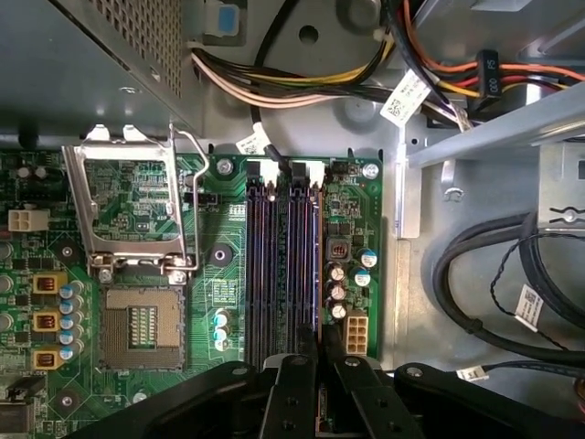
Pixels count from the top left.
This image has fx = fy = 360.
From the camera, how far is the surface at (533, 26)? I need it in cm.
Maybe 13.8 centimeters.
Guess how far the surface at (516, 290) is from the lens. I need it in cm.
19.8 centimeters or so.
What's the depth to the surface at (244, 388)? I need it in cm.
9.9 centimeters or so.
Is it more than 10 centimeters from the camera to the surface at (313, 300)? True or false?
true
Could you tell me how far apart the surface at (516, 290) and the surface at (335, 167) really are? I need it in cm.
Estimated: 12.3 centimeters.
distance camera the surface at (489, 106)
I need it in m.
Its depth is about 0.171 meters.
